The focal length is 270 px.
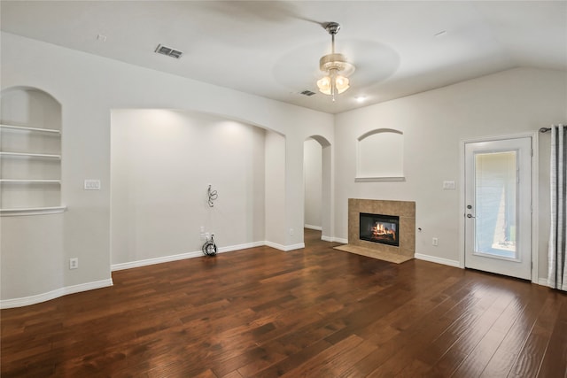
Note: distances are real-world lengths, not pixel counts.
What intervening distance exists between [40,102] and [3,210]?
1428 millimetres

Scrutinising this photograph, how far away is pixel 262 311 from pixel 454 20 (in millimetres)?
3687

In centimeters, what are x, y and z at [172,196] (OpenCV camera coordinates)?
(-205, 15, 495)

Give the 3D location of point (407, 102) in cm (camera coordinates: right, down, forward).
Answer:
(243, -170, 526)

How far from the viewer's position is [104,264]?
12.1ft

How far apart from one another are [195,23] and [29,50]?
2114mm

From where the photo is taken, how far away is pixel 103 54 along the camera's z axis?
142 inches

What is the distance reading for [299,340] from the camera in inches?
94.0

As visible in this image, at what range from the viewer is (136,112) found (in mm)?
4559

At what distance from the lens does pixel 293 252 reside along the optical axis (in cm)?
555

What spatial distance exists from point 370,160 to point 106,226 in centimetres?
506

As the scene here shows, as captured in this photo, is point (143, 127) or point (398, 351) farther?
point (143, 127)

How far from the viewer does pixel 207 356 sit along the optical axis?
7.13 feet

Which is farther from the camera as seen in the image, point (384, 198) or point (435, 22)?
point (384, 198)

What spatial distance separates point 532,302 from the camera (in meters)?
3.19

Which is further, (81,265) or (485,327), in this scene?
(81,265)

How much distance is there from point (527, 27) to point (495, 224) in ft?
9.05

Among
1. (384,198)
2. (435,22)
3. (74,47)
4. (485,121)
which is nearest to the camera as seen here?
(435,22)

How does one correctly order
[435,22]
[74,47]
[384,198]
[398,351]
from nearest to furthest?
[398,351]
[435,22]
[74,47]
[384,198]

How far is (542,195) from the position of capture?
12.3ft

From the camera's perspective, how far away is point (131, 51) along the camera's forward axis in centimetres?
353

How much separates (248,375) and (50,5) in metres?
3.80

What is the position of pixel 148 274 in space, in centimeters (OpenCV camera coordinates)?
(-208, 133, 415)
